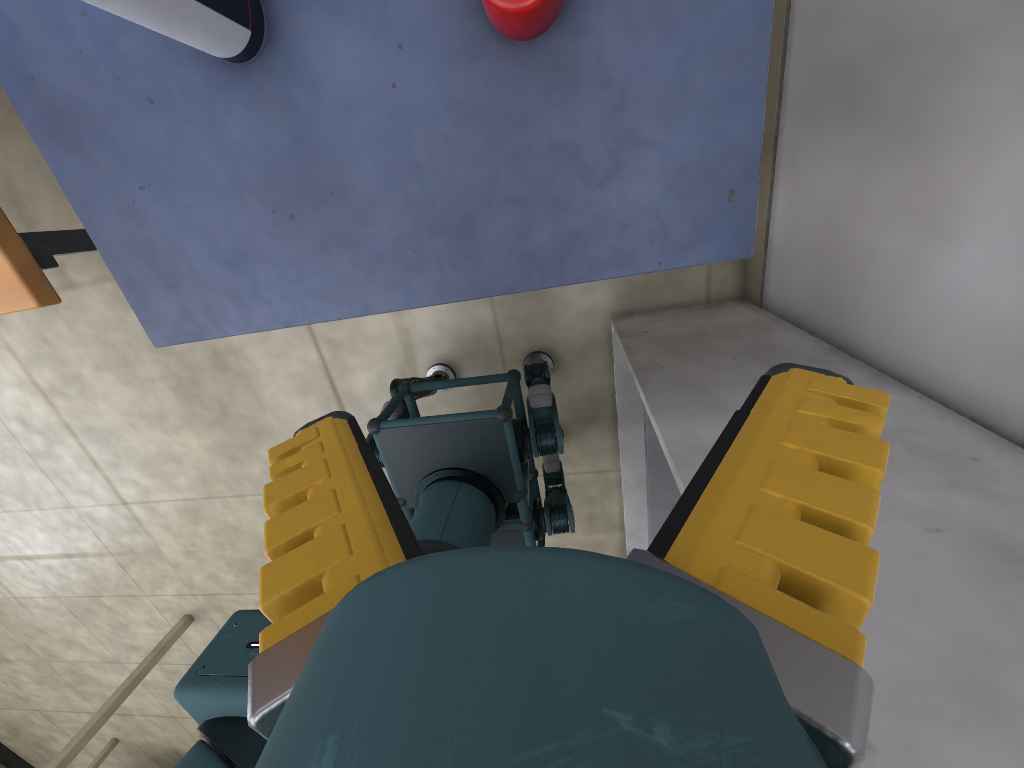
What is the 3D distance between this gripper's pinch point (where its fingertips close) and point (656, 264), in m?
0.311

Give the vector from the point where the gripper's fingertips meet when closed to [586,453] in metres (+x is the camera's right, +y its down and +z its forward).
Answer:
(0.246, 0.225, 1.210)

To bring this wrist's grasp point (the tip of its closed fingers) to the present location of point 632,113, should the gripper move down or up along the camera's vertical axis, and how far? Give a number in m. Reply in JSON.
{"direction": "up", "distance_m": 0.240}

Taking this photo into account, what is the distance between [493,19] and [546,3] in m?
0.047

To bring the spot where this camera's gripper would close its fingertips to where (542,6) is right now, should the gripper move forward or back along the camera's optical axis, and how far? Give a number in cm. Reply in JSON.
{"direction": "forward", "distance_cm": 14.9}

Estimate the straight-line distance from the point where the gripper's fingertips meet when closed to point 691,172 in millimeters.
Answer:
328

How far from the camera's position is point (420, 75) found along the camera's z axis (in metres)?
0.326

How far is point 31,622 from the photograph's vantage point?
226.2cm

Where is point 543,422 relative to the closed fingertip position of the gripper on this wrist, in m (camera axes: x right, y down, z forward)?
(0.059, 0.070, 0.728)

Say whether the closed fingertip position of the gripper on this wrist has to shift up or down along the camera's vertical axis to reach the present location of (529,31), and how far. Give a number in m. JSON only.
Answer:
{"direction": "up", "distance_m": 0.282}

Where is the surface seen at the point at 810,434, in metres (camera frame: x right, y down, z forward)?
(0.057, 0.010, 0.073)

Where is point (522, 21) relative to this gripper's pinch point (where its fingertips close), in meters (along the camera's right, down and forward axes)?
(-0.003, -0.274, 0.159)

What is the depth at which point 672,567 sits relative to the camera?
55 millimetres

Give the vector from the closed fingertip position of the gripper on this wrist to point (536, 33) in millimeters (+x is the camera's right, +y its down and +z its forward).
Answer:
(9, -287, 183)

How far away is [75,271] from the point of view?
1246 mm

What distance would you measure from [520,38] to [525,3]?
4.6 cm

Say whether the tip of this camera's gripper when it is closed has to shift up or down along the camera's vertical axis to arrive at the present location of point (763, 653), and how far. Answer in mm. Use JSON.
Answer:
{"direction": "down", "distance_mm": 16}

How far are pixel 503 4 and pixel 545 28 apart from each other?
2.07 inches

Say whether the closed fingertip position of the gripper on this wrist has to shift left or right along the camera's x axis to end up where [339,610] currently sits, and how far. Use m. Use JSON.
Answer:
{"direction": "left", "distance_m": 0.033}

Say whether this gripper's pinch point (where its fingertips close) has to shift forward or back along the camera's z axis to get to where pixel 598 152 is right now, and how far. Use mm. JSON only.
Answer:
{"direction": "forward", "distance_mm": 219}
